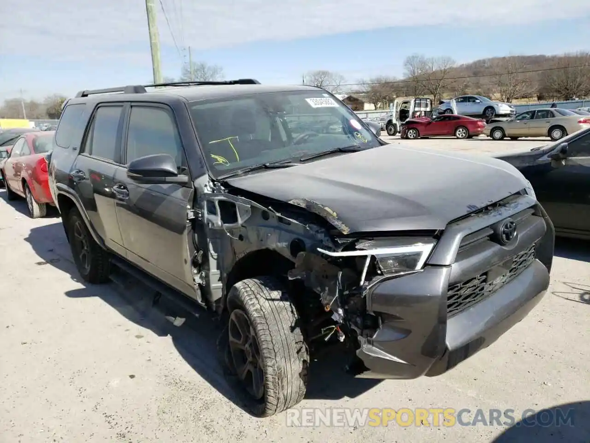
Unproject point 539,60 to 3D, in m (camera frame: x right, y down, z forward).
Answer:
(38.73, -25.45, 72.25)

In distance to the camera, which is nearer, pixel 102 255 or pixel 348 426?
pixel 348 426

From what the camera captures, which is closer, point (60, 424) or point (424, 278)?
point (424, 278)

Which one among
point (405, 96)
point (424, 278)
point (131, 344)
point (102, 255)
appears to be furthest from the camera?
point (405, 96)

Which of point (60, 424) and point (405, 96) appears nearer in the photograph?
point (60, 424)

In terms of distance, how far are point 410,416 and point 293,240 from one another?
1310mm

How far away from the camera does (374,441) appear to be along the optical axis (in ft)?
8.34

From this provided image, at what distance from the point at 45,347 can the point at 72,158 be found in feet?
6.70

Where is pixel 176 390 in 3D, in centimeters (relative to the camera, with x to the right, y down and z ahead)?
(-81, 116, 313)

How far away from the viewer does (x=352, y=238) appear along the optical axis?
2.18 meters

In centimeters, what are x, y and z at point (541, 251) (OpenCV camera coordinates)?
(161, 20, 298)

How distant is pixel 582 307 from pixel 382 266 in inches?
107

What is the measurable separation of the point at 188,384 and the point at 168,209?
4.04ft

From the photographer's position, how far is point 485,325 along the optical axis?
2334 millimetres

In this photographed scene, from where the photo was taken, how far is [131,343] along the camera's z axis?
382 cm

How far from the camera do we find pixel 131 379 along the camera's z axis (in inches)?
130

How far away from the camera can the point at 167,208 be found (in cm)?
323

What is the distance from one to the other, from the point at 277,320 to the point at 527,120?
2197cm

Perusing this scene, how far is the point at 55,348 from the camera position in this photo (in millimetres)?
3814

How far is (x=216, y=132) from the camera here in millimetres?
3244

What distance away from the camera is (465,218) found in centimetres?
234

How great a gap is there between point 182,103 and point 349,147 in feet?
4.28

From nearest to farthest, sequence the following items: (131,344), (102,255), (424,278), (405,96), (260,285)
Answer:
1. (424,278)
2. (260,285)
3. (131,344)
4. (102,255)
5. (405,96)
